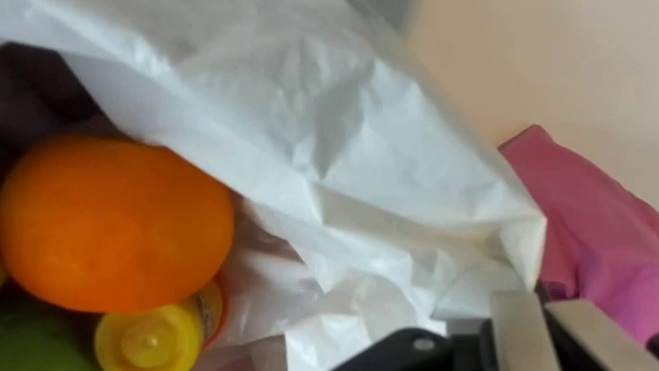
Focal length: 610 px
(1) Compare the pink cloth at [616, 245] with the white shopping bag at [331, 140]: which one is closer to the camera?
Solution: the white shopping bag
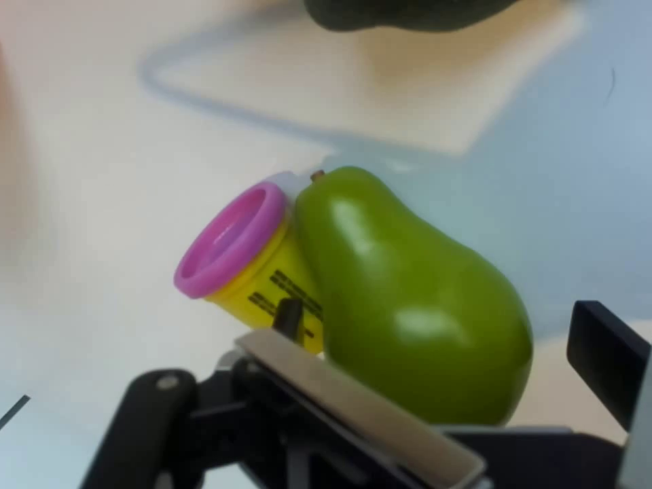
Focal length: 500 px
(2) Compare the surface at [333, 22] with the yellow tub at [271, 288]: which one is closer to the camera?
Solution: the surface at [333, 22]
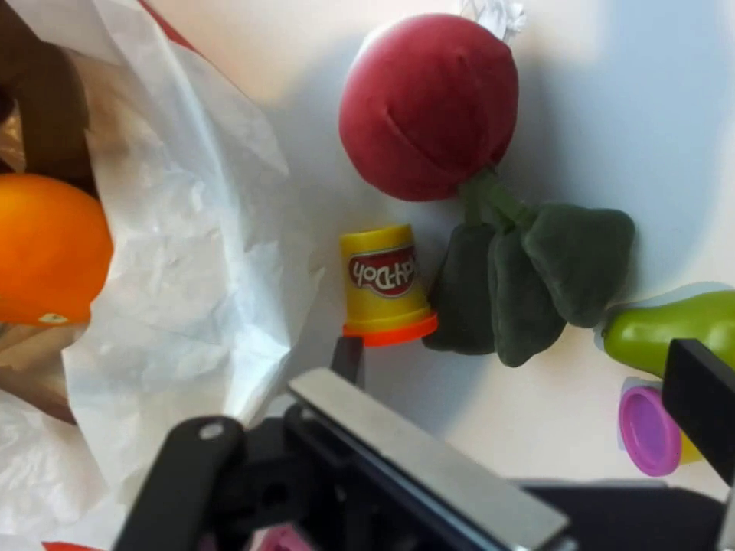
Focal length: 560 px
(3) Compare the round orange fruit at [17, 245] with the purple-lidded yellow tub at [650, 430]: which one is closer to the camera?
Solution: the round orange fruit
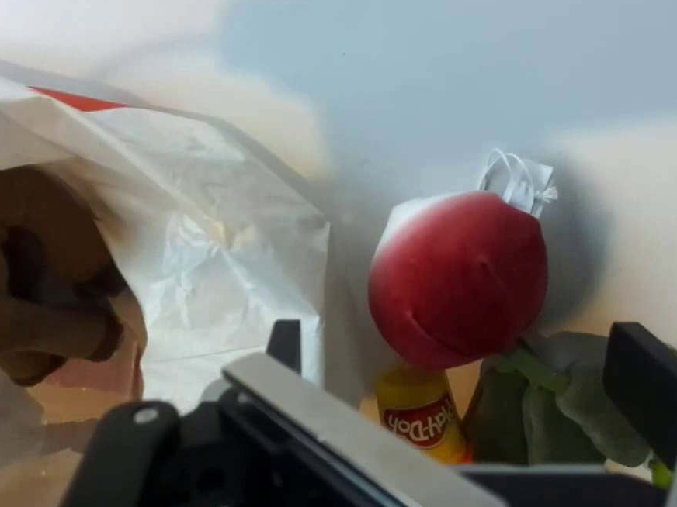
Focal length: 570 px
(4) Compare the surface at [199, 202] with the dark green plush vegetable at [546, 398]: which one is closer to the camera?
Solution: the surface at [199, 202]
